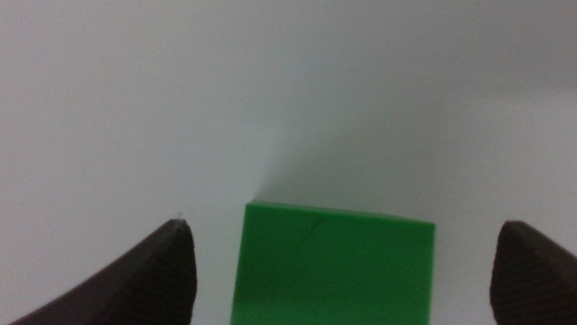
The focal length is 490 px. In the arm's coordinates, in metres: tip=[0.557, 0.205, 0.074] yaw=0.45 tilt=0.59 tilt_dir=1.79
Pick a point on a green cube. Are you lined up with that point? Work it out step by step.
Green cube: at (333, 264)
Spot straight below the gripper: (327, 262)
Error right in the picture ≈ 0.002 m
Error up in the picture ≈ -0.001 m
Picture right, in the arm's axes = (cos(yaw), sin(yaw)) = (cos(0.45), sin(0.45)) = (0.900, 0.435)
Picture up, in the arm's axes = (-sin(yaw), cos(yaw)) = (-0.435, 0.900)
Move = error right × picture right + error up × picture up = 0.002 × (0.900, 0.435) + (-0.001) × (-0.435, 0.900) = (0.002, 0.000) m
New position = tip + move = (0.557, 0.205) + (0.002, 0.000) = (0.559, 0.205) m
Length of the move = √(0.002² + 0.000²) = 0.002 m
Lined up (within 0.02 m)? 0.002 < 0.02, so yes
